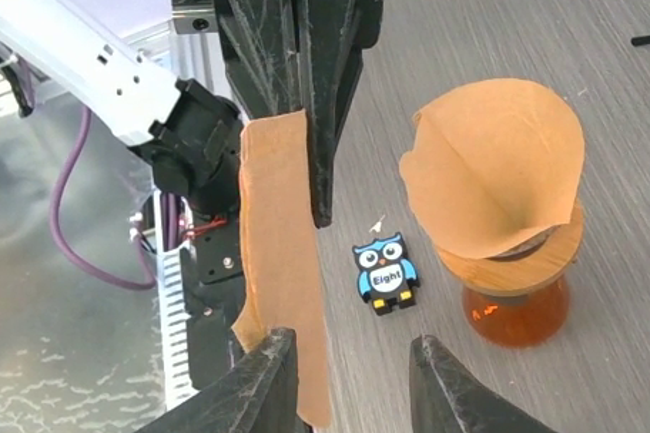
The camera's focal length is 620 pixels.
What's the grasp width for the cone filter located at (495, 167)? Approximately 100 mm.
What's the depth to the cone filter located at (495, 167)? Approximately 398 mm.
